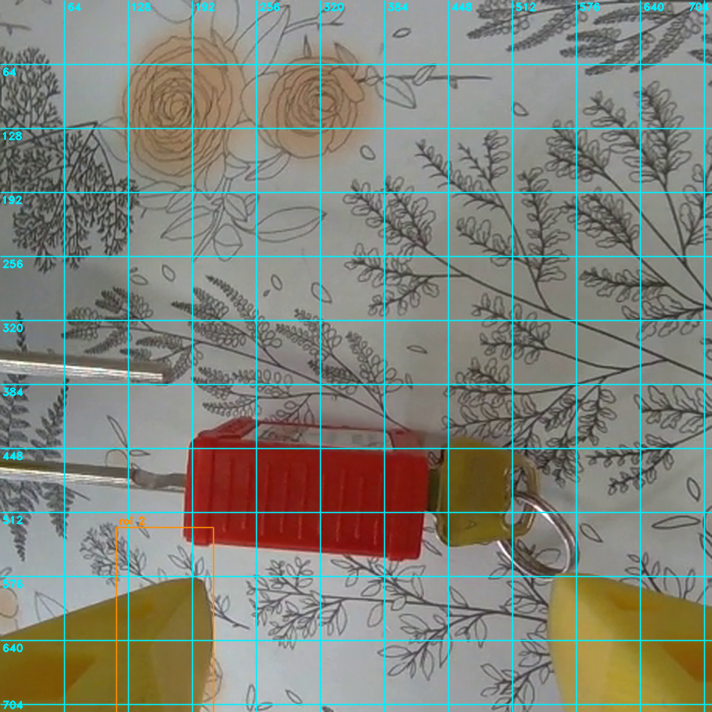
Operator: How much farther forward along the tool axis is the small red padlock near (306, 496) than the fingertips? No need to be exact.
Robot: 25 millimetres
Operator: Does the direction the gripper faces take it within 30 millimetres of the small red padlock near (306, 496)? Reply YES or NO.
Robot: YES
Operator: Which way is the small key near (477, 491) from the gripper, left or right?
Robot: right
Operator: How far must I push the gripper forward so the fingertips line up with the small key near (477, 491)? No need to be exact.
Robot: 39 millimetres
